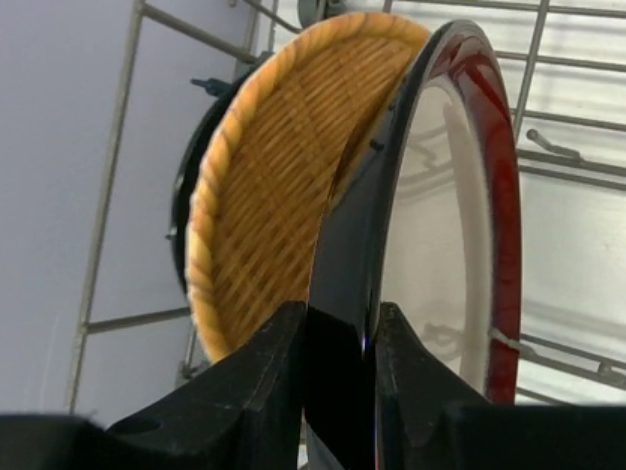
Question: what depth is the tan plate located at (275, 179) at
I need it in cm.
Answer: From the lens, the tan plate located at (275, 179) is about 22.0cm away.

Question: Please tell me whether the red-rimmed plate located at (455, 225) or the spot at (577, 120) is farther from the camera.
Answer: Of the red-rimmed plate located at (455, 225) and the spot at (577, 120), the camera is farther from the spot at (577, 120).

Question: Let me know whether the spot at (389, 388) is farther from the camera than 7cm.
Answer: yes

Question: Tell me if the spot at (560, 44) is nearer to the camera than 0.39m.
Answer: yes

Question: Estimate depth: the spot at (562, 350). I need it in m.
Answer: The spot at (562, 350) sits 0.305m from the camera.

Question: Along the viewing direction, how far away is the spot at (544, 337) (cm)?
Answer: In camera coordinates, the spot at (544, 337) has a depth of 31.6cm.

